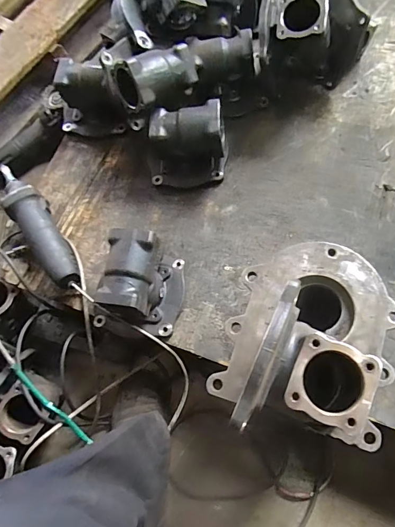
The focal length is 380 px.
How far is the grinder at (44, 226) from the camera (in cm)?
69.2
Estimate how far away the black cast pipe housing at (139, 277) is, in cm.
61.6
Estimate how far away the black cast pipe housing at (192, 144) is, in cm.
69.1
